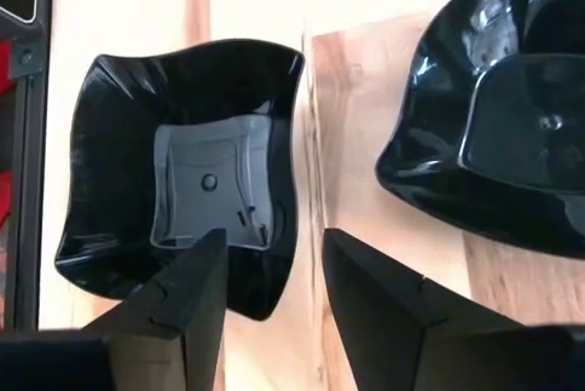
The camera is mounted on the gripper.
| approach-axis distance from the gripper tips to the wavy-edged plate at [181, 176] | 6.0cm |
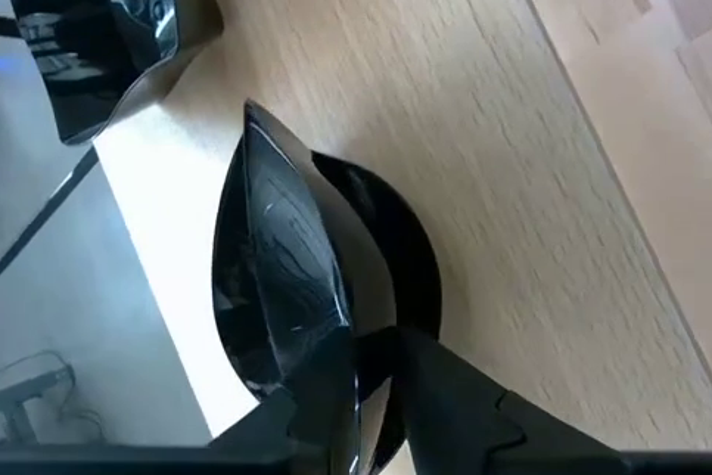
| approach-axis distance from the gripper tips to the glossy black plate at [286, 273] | 1.0cm |
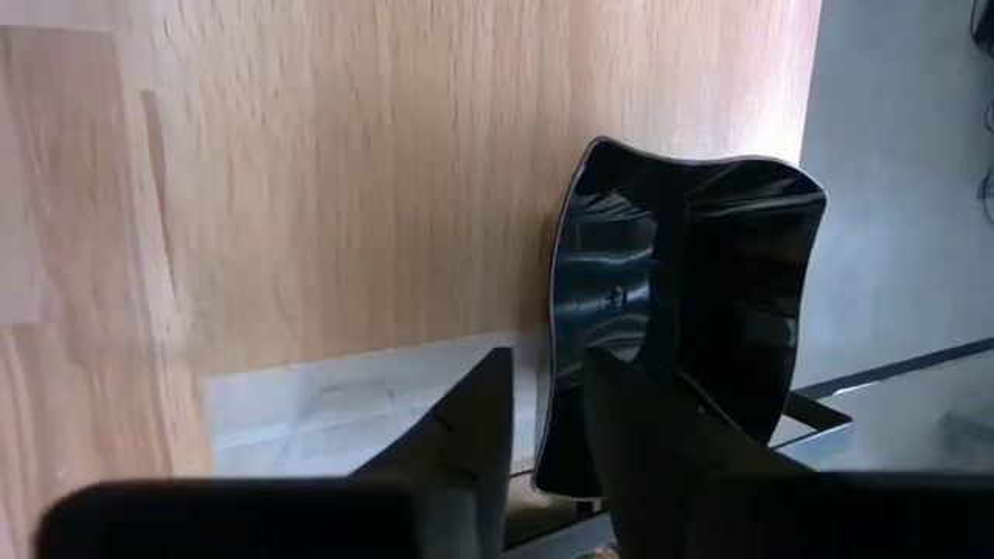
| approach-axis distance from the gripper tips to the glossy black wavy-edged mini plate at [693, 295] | 4.3cm |
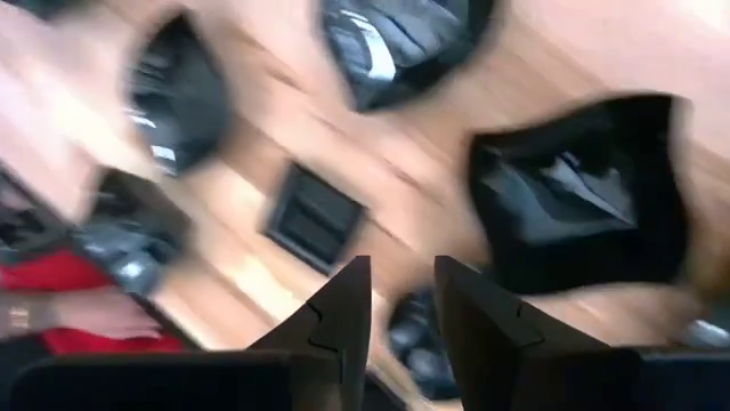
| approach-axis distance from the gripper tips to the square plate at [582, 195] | 7.3cm |
